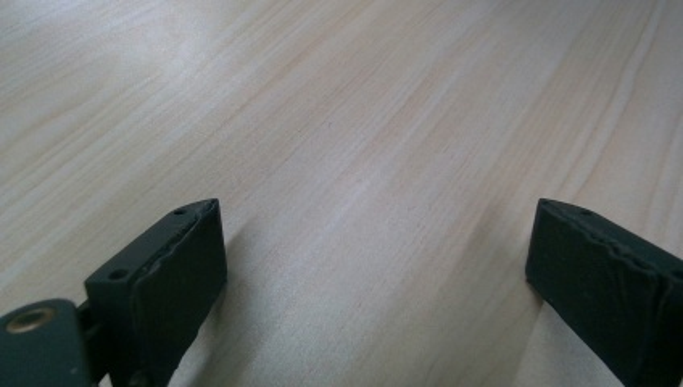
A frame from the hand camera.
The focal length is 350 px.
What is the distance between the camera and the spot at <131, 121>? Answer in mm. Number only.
129
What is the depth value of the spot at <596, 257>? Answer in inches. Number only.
2.7
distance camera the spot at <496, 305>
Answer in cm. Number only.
9.8
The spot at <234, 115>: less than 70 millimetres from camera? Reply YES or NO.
NO.
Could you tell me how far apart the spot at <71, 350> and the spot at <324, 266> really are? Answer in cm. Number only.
6.6
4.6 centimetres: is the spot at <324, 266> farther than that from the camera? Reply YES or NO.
YES.
